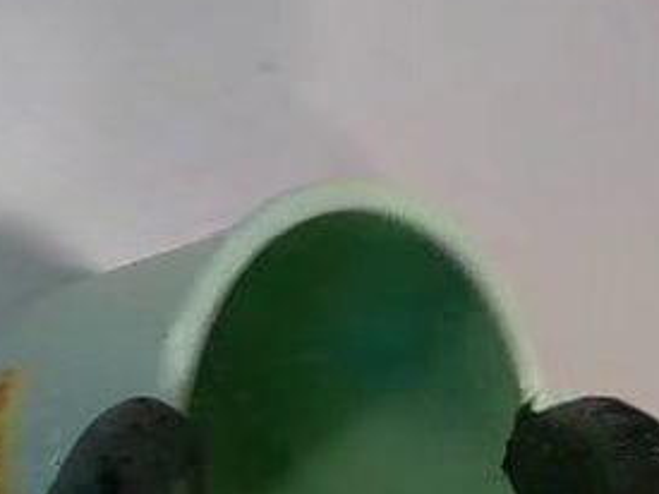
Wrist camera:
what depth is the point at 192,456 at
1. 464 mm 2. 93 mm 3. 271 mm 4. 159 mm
2.
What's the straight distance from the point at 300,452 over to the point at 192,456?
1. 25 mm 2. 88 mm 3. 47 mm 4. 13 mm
2.
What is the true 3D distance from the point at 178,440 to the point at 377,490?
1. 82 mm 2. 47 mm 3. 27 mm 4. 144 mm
1.
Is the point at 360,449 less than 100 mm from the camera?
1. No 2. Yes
1.
